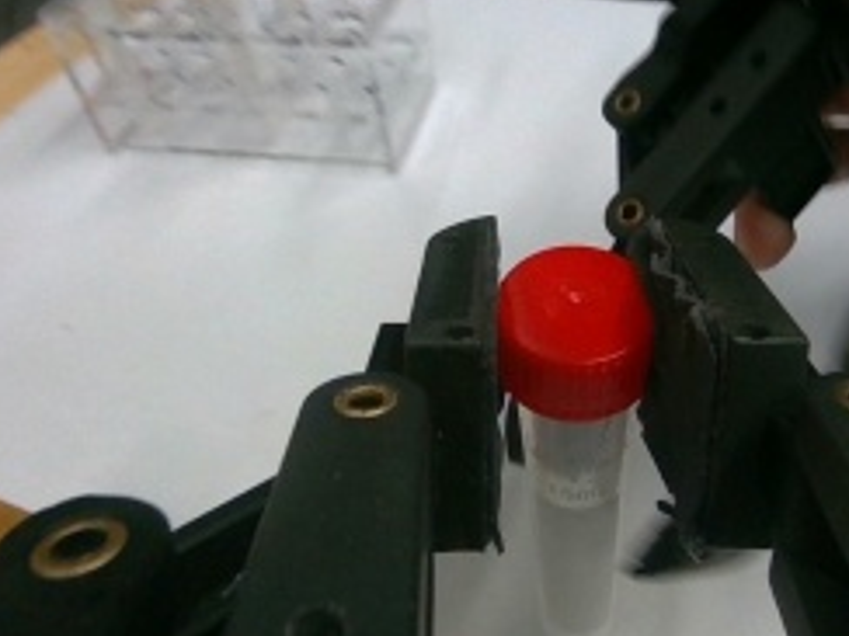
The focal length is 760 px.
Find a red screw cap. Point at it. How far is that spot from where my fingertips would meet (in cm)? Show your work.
Where the fingertips would meet: pixel (565, 308), depth ≈ 11.4 cm
Red screw cap: pixel (575, 307), depth ≈ 8.6 cm
Forward = object depth − fingertip depth = 8.6 − 11.4 = -2.8 cm
Right of the fingertips ≈ -0.1 cm
Down from the fingertips ≈ -0.2 cm
Total distance = √(forward² + right² + down²) = √((-2.8)² + (-0.1)² + (-0.2)²) = 2.8 cm
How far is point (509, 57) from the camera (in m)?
0.428
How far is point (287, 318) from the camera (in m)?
0.299
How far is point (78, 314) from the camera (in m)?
0.305
